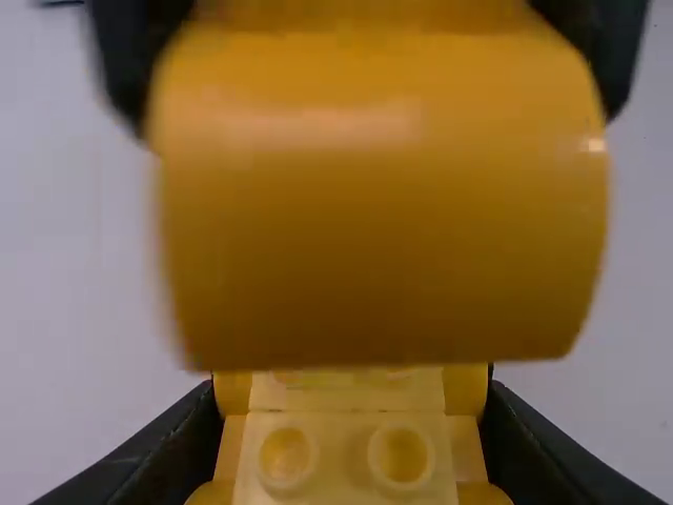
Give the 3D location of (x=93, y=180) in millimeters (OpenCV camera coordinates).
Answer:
(-112, -34, 180)

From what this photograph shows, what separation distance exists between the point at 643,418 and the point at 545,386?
0.074 feet

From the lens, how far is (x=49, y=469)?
4.04 inches

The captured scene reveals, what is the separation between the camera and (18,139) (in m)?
0.209

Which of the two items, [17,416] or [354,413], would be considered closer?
[354,413]

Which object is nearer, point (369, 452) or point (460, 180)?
point (460, 180)

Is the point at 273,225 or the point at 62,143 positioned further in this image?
the point at 62,143

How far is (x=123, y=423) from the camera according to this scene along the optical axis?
109mm

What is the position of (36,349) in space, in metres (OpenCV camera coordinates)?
(-0.096, 0.029, 0.126)

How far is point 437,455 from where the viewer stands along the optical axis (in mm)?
62

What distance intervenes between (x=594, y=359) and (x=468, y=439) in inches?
2.41

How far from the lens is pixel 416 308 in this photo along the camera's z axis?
0.033 meters

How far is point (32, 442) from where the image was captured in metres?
0.107

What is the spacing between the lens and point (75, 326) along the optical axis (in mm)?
130

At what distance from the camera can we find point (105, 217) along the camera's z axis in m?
0.163

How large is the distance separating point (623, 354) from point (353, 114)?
0.117 meters

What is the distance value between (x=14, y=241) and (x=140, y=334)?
0.079 meters
